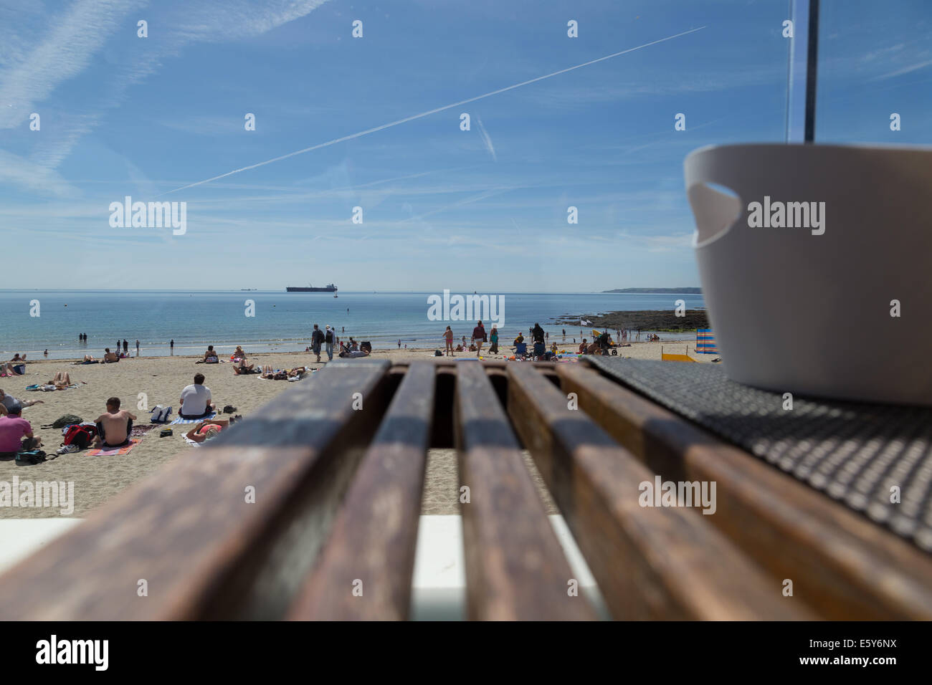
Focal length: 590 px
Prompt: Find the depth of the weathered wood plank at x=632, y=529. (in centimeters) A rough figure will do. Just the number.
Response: 44

